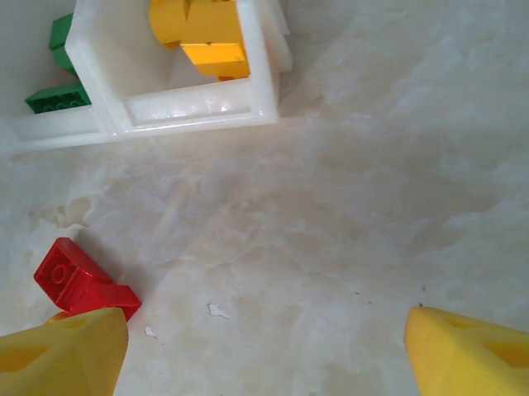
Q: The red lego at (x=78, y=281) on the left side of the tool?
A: Yes
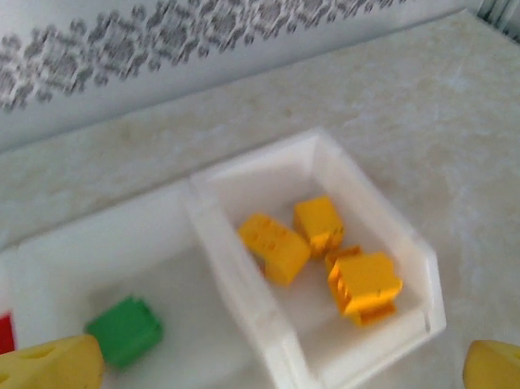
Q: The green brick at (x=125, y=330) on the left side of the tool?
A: Yes
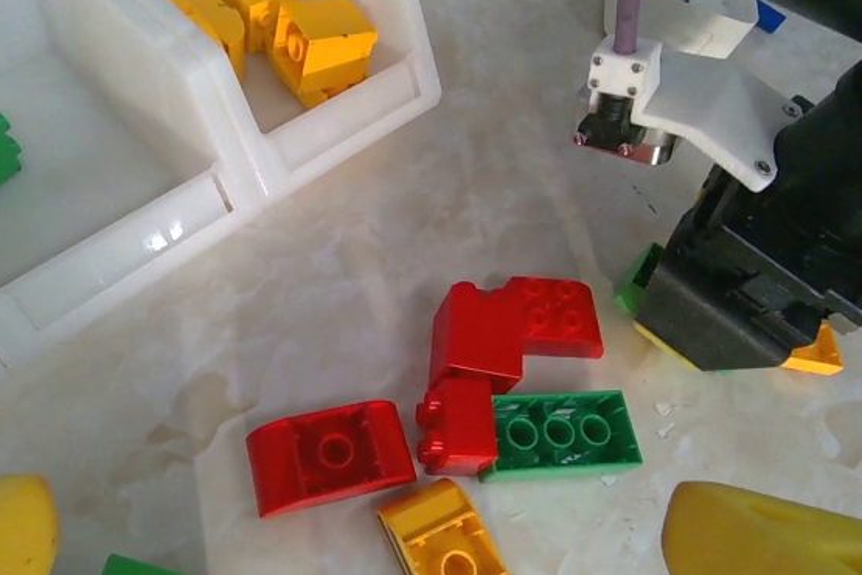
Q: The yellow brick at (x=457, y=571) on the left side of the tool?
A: No
